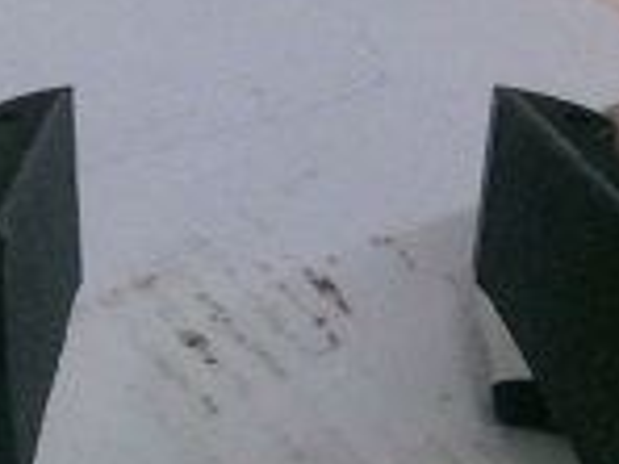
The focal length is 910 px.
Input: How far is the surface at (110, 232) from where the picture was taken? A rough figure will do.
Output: The camera is 23 cm from the surface at (110, 232).
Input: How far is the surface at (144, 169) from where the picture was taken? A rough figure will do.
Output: The camera is 25 cm from the surface at (144, 169).
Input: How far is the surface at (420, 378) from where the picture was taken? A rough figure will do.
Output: The camera is 24 cm from the surface at (420, 378).
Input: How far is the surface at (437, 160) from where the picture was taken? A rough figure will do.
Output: The camera is 32 cm from the surface at (437, 160).
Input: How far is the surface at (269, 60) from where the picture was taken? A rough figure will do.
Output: The camera is 32 cm from the surface at (269, 60).
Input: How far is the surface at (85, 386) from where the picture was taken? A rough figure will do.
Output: The camera is 19 cm from the surface at (85, 386).
